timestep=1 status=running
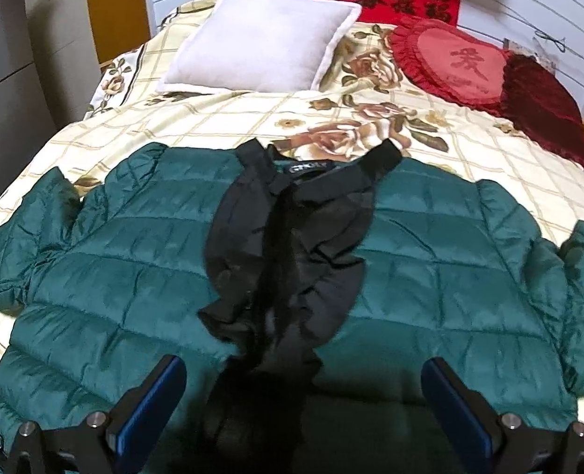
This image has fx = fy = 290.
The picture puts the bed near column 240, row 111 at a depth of forty-seven centimetres.
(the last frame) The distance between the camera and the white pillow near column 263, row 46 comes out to fifty-four centimetres.
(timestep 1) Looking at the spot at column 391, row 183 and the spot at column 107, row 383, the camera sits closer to the spot at column 107, row 383.
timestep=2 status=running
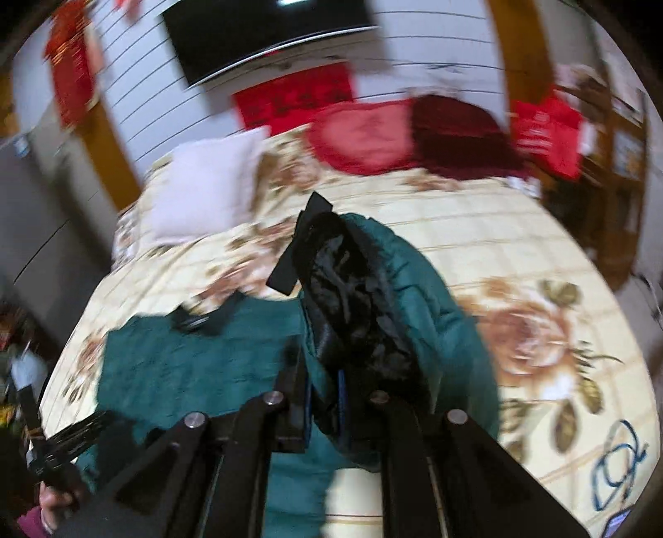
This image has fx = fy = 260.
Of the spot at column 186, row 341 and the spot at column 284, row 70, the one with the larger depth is the spot at column 284, row 70.
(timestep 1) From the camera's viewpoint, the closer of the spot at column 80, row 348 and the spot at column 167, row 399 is the spot at column 167, row 399.
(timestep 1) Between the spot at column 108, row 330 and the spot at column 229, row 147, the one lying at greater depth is the spot at column 229, row 147.
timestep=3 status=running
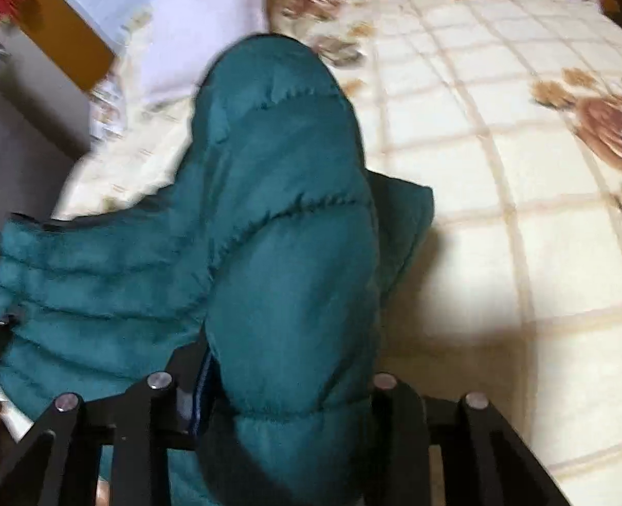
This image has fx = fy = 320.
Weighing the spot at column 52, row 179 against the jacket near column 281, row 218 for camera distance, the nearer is the jacket near column 281, row 218.
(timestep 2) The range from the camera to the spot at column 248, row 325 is thirty-four centimetres.
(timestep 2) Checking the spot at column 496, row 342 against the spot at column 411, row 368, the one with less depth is the spot at column 411, row 368.
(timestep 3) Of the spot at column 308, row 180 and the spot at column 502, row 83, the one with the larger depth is the spot at column 502, row 83.
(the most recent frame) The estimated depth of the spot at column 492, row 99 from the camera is twenty-six centimetres.
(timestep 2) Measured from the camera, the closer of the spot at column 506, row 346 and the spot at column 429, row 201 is the spot at column 506, row 346.
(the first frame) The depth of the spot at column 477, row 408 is six centimetres.
